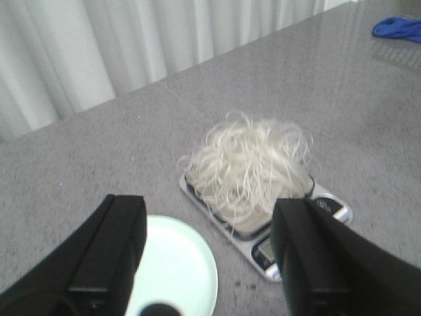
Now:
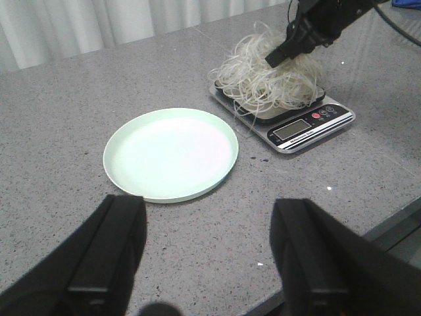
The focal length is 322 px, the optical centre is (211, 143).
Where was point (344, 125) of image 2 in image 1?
hidden
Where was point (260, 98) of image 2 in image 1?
[236, 203]
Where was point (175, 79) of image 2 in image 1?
[140, 163]
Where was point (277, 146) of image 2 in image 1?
[264, 271]
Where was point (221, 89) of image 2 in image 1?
[192, 187]
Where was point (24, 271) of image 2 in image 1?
out of view
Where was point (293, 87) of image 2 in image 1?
[272, 188]
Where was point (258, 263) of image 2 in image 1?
out of view
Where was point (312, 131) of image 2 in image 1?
hidden
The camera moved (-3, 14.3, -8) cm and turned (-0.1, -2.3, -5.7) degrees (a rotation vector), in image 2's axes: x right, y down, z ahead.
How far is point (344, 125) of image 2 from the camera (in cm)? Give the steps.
Match in image 1: hidden, so can't triangulate
Estimated depth ≈ 46.8 cm
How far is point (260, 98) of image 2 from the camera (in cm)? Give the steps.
Match in image 1: (236, 203)
Lens distortion: small
With the camera's turn undone = (236, 203) rotated by (0.1, 2.3, 5.7) degrees = (243, 205)
Disparity in y = 205 - 98 = 107 px
Pixels from centre = 205 - 143 = 62 px
Depth = (focal length · move down - pixels from centre · move ahead) / disparity = (322 · 14.3 - 62 · (-8)) / 107 = (4604.6 - (-496)) / 107 = 5100.6 / 107 = 47.7 cm
